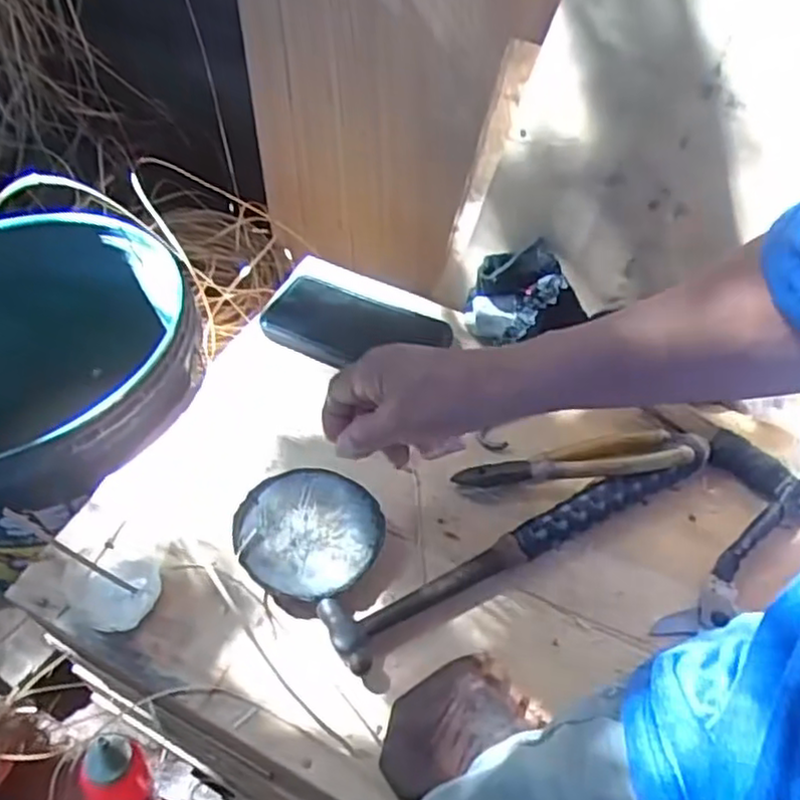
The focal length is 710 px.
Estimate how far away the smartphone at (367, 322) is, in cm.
62.2
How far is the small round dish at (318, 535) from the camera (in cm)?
49.4
